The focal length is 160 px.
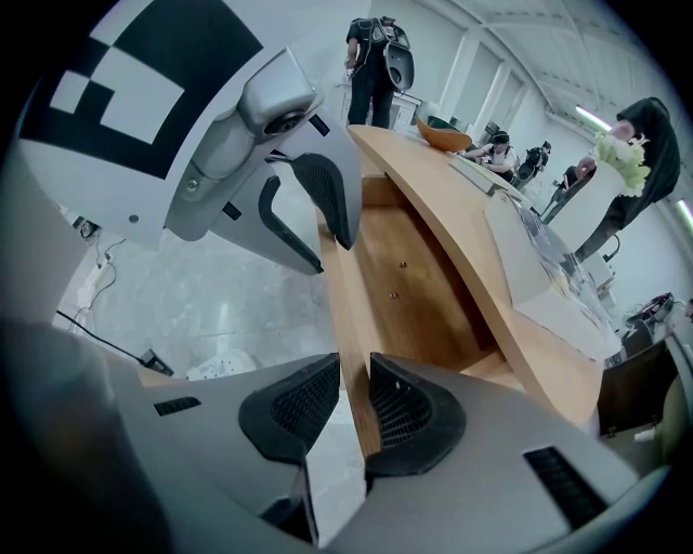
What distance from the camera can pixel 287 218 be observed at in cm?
76.0

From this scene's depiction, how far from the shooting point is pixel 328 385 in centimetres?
8.9

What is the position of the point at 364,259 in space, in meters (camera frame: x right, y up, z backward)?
(0.015, 0.024, -0.234)

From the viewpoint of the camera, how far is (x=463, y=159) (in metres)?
0.310

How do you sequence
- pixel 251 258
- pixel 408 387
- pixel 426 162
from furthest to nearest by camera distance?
pixel 251 258 > pixel 426 162 > pixel 408 387

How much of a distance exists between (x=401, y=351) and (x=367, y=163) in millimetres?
346

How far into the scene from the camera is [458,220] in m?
0.158

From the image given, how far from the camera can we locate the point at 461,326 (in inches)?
7.16

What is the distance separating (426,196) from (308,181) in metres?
0.139

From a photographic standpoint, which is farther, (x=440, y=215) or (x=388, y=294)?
(x=388, y=294)

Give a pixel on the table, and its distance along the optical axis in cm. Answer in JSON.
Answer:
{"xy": [455, 206], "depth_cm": 17.9}

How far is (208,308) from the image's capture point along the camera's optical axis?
1.479ft

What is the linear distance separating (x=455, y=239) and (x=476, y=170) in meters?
0.313

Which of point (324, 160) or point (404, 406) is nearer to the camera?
point (404, 406)

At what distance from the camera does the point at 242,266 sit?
1.856 ft

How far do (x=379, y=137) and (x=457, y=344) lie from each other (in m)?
0.517

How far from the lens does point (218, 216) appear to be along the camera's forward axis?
2.70 inches

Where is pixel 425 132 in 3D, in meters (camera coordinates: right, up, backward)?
(0.262, 0.531, -0.458)
